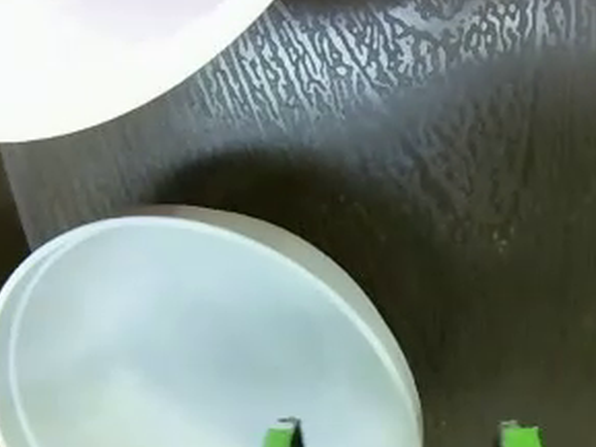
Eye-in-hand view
> Next: depth of the spot at pixel <285, 429> minus depth of the spot at pixel <29, 58>. Measure in cm. Leave out the unit.
5.0
> Check whether the distance from the camera to the bowl seen at <184, 388> exceeds 50 centimeters.
no
> Is the spot at pixel <359, 132> less than 8.5 centimeters away from where the picture was taken?
no
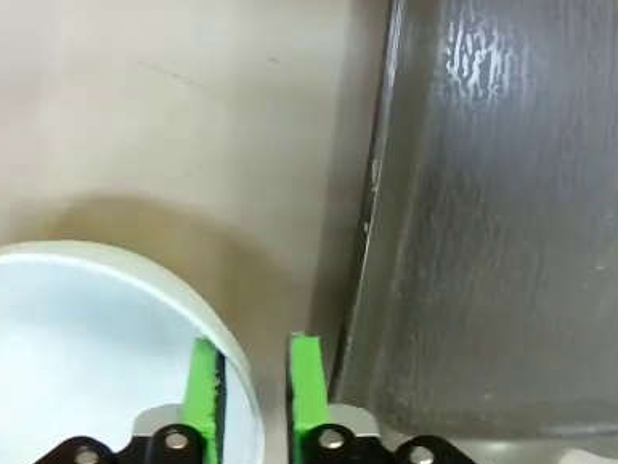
> Next: depth of the bowl seen at <47, 357> minus depth of the spot at pixel <190, 87>. Measure in cm. Leave out the unit.
2.7
> Check whether the distance from the camera to the spot at pixel <456, 220> exceeds 40 centimeters.
no
> Is the spot at pixel <177, 191> less than 34 centimeters away from where the picture was taken?
yes
